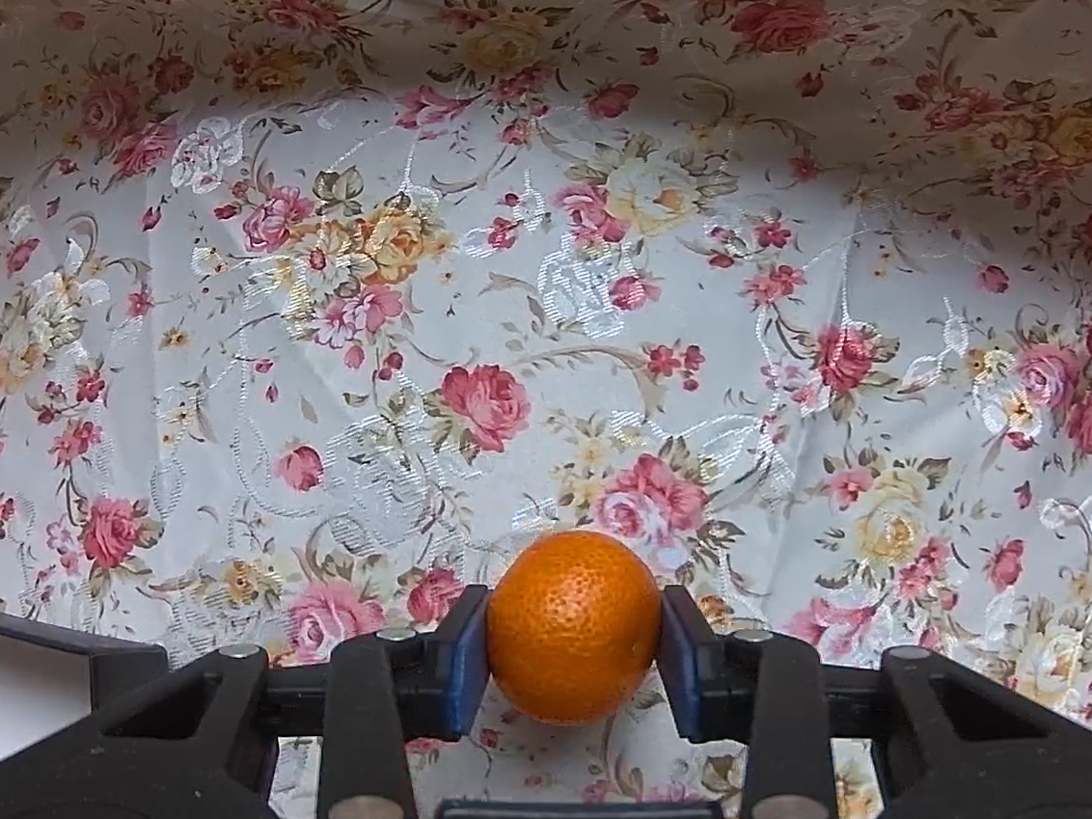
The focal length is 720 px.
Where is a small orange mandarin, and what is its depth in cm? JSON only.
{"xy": [575, 627], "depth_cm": 12.9}
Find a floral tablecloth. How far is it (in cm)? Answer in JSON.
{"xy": [478, 289], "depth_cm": 20.7}
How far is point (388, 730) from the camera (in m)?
0.076
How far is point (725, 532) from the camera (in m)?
0.191
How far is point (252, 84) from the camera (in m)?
0.221
